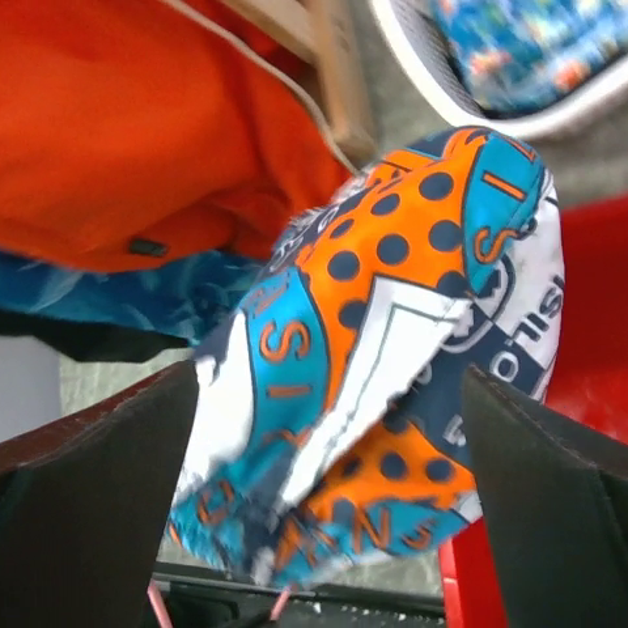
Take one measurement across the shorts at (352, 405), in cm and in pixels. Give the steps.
Physical span: about 19.9 cm
Edge pixels: (257, 584), (497, 134)
Apparent span = sqrt((497 - 257)^2 + (584 - 134)^2) = 510 px
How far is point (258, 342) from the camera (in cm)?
19.7
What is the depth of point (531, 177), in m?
0.187
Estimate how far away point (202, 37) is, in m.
0.432
